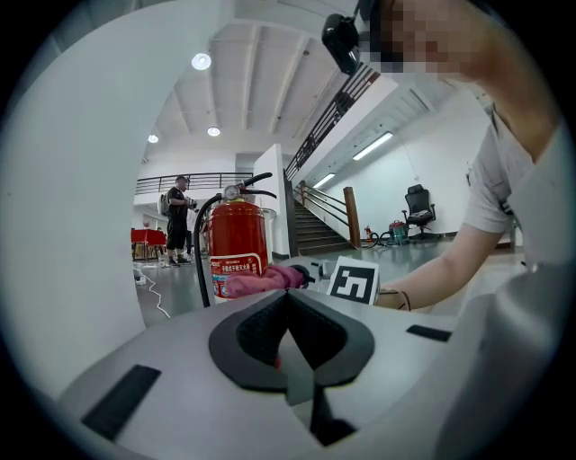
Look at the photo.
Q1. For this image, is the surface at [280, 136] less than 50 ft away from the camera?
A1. yes

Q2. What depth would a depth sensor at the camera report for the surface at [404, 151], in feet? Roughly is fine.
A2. 7 ft

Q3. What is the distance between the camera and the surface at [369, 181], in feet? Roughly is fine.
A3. 11 ft

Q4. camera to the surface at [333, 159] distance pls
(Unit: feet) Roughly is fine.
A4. 12 ft

